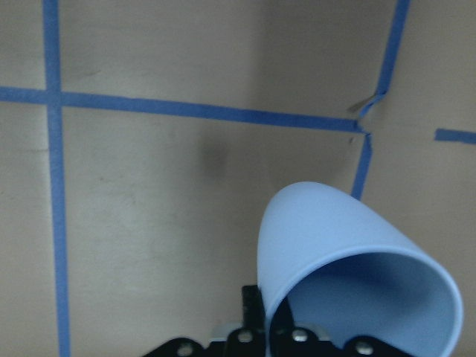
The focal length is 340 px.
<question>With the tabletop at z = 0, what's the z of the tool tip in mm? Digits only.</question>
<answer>129</answer>
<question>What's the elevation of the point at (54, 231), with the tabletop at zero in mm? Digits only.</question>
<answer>0</answer>
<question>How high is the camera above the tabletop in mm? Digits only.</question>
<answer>259</answer>
